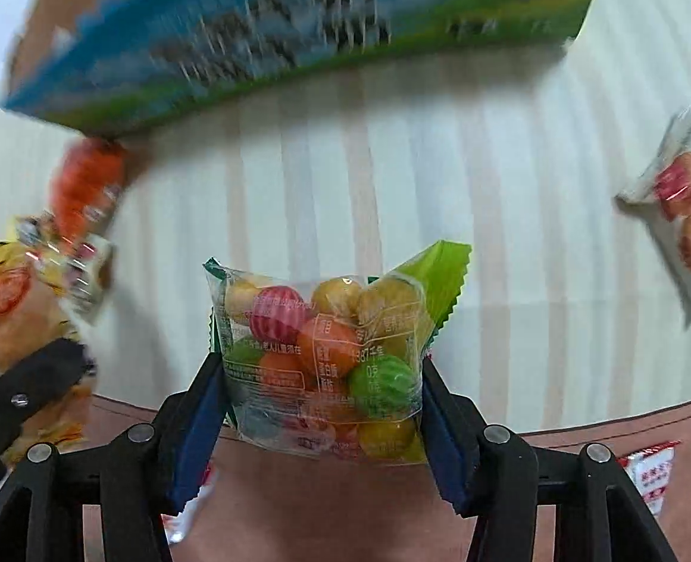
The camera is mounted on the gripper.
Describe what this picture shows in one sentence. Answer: A black two-fingered gripper holds a clear packet of colourful round candies above a striped cloth, with other wrapped snacks and a blue and green box around it.
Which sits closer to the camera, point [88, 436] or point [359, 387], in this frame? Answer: Point [359, 387].
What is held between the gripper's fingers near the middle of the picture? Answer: A clear packet of colourful round candies
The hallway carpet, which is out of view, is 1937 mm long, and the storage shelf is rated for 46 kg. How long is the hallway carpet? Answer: The hallway carpet is 1937 mm long.
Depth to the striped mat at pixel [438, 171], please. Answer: 174 millimetres.
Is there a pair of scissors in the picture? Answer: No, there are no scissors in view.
